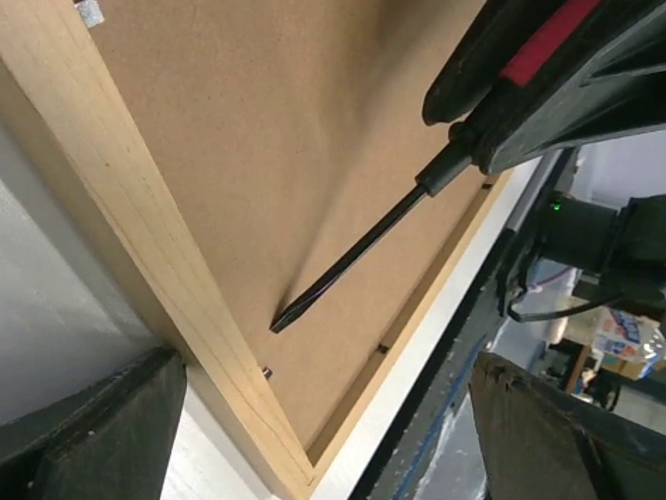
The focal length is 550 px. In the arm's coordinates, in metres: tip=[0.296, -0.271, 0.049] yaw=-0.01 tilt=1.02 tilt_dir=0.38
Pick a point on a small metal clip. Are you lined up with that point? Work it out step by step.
Small metal clip: pixel (89, 10)
Where the gripper would land if it went straight down: (237, 322)
Error right in the picture ≈ -0.031 m
Error up in the picture ≈ 0.086 m
Picture right, in the arm's axes = (cos(yaw), sin(yaw)) = (cos(-0.01), sin(-0.01)) = (1.000, -0.010)
Picture up, in the arm's axes = (-sin(yaw), cos(yaw)) = (0.010, 1.000)
Move = error right · picture right + error up · picture up = -0.031 · (1.000, -0.010) + 0.086 · (0.010, 1.000) = (-0.030, 0.086) m
Target = tip + move = (0.296, -0.271) + (-0.030, 0.086) = (0.266, -0.185) m
Distance to move = √((-0.030)² + 0.086²) = 0.091 m
Lined up (within 0.02 m)? 0.091 ≥ 0.02, so no
